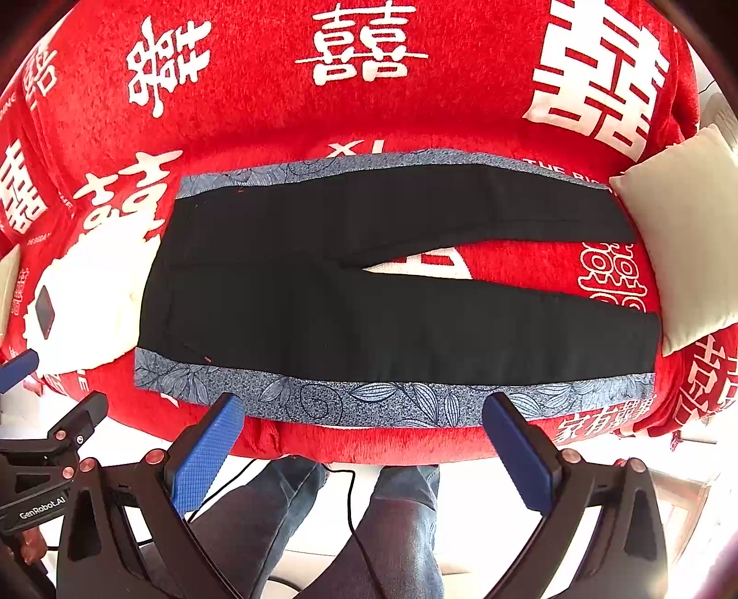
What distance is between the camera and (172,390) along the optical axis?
0.324 metres

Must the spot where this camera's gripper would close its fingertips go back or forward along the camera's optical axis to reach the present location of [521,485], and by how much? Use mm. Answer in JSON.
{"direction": "back", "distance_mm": 58}

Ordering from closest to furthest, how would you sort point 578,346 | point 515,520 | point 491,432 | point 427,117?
point 491,432, point 578,346, point 427,117, point 515,520

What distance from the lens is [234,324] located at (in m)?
0.328

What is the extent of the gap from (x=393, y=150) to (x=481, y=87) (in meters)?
0.179

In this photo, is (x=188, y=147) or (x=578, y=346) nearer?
(x=578, y=346)

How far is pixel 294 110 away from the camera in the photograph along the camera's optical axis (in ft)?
1.164

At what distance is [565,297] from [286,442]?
411 mm

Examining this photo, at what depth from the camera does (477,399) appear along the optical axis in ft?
0.936

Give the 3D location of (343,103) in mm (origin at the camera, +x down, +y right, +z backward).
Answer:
(-323, -30, -345)

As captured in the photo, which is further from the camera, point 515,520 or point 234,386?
point 515,520

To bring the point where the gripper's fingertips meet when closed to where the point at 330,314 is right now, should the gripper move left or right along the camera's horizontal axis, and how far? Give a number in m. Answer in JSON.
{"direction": "left", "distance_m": 0.038}

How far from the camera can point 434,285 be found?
12.36 inches

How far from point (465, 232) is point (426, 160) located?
0.442 ft

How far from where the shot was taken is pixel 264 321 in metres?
0.326

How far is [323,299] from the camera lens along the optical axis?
324mm

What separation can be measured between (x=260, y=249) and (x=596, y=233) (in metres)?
0.510

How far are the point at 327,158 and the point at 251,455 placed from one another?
45.9 centimetres

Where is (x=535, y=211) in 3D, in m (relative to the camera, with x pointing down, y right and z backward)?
(-0.149, 0.248, -0.335)

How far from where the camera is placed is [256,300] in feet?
1.091

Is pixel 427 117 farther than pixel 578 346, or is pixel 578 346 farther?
pixel 427 117

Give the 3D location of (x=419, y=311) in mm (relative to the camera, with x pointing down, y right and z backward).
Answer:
(-4, 62, -308)

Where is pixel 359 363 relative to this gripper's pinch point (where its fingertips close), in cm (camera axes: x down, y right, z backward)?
(1.6, -0.5, -17.4)

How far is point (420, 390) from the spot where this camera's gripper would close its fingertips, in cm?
18.0

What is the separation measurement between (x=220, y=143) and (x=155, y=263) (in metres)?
0.247

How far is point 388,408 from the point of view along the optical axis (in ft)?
0.960

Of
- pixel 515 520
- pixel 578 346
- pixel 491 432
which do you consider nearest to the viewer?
pixel 491 432
